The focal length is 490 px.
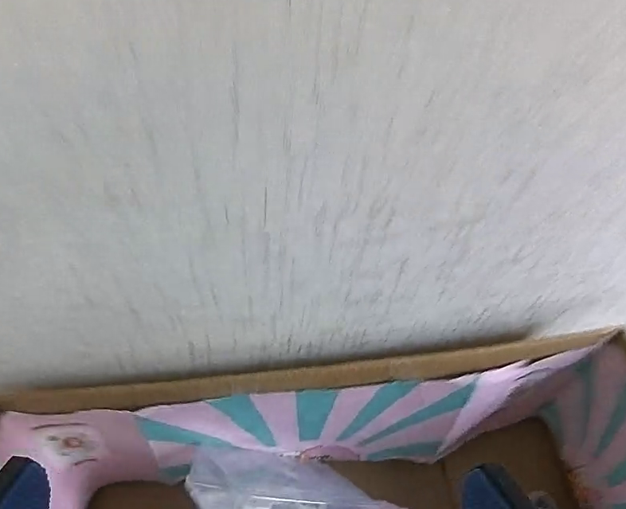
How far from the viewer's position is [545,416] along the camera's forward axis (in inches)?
10.67

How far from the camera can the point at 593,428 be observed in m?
0.23

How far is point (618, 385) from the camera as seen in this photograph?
0.724 ft

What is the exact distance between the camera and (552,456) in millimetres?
260

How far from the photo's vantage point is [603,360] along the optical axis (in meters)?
0.23

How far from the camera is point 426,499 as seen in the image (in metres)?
0.24
